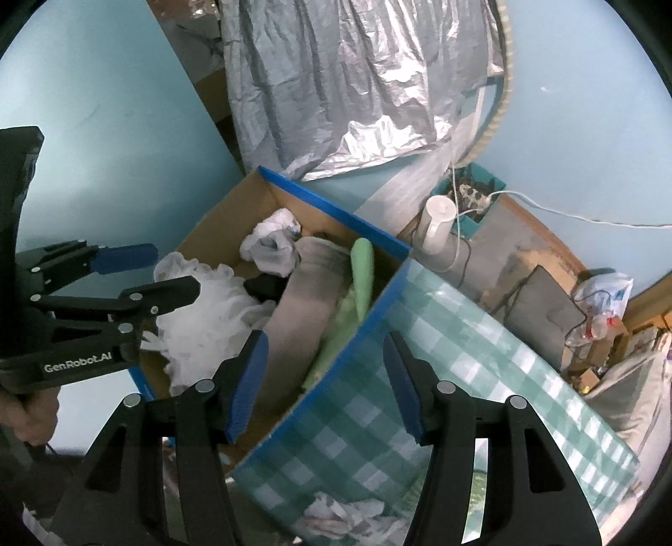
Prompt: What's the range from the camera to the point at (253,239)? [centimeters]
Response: 34.7 centimeters.

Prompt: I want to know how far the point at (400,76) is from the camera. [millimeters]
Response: 316 millimeters.

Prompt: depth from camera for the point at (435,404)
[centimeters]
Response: 6.9 centimeters.

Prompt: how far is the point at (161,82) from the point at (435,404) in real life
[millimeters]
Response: 369 millimeters.

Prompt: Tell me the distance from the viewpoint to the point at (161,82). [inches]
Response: 7.6 inches.

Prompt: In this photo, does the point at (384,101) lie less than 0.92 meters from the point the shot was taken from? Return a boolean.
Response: True

